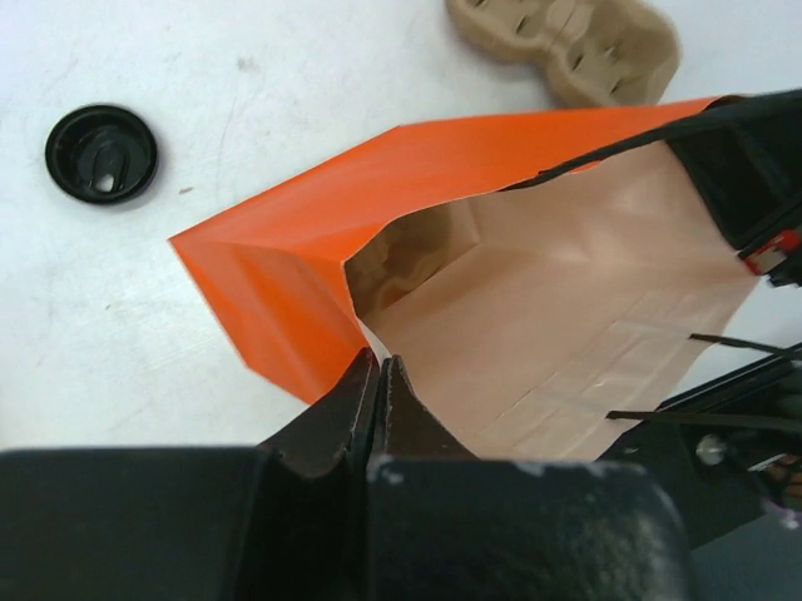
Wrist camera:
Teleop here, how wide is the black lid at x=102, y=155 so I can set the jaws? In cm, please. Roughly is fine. 9 cm
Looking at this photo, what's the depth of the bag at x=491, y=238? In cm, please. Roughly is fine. I'd estimate 39 cm.
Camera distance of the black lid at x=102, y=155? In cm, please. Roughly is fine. I'd say 43 cm.
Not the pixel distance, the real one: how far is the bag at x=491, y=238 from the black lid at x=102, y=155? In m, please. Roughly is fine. I'd say 0.34 m.
